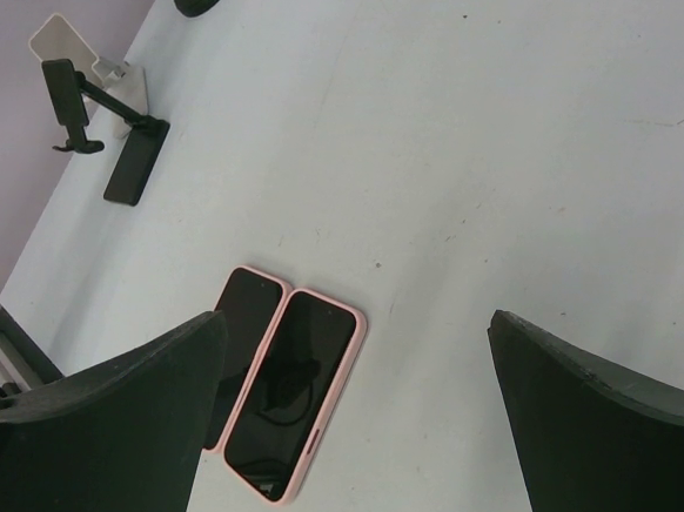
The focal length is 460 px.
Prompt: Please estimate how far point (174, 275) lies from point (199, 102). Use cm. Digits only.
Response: 22.1

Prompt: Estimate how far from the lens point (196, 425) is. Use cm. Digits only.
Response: 12.5

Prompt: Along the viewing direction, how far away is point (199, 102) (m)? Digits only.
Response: 0.564

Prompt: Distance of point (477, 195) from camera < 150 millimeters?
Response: No

